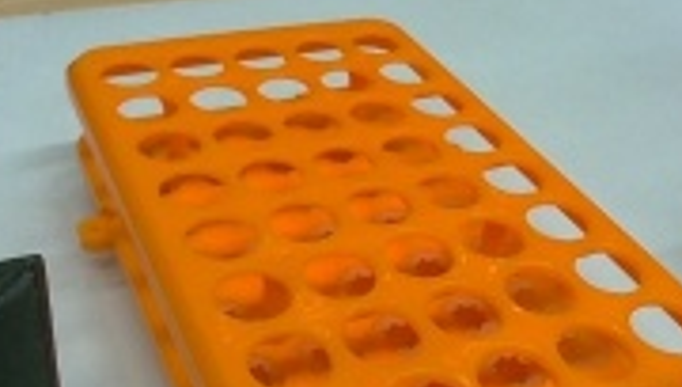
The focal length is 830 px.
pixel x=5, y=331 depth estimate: 0.08 metres
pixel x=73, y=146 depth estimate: 0.32 metres
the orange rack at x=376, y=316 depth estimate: 0.19 metres
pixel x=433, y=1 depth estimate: 0.47 metres
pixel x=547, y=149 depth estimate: 0.35 metres
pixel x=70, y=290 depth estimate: 0.26 metres
